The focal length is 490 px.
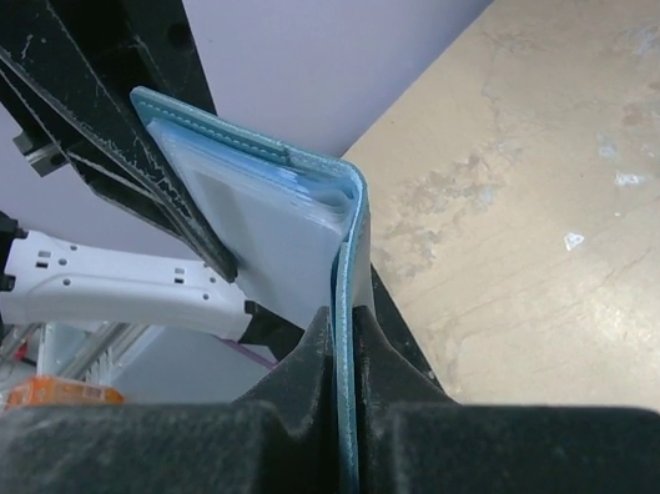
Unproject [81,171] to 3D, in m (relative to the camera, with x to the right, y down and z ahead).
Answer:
(-0.098, -0.030, 0.196)

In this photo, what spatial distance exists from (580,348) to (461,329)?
0.373 ft

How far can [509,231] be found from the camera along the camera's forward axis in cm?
48.1

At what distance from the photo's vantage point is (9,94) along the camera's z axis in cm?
17.6

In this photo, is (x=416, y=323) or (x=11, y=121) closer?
(x=416, y=323)

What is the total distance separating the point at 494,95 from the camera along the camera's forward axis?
56.4cm

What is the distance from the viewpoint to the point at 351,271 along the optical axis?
4.43 inches

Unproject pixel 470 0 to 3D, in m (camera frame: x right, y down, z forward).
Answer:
(0.182, -0.318, 0.633)

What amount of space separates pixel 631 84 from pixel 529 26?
0.164 metres

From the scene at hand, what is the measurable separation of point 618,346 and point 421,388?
36.6 centimetres

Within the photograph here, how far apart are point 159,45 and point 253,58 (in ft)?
1.573

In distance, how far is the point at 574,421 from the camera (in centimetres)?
3.2

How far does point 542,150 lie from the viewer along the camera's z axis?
1.620ft

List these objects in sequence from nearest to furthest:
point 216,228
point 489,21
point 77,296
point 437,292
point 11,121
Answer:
point 216,228, point 77,296, point 437,292, point 11,121, point 489,21

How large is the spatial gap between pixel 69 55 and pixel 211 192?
5.6cm

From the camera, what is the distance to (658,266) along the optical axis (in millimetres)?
379

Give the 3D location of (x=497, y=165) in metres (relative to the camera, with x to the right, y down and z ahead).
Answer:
(0.180, -0.088, 0.524)

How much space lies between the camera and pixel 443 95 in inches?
24.46

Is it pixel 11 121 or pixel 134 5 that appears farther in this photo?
pixel 11 121

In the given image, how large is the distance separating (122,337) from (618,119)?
34.28 inches

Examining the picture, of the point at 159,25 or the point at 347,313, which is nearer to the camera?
the point at 347,313

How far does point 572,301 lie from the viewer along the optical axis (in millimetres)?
413

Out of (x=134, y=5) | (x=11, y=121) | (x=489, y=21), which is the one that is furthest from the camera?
(x=489, y=21)
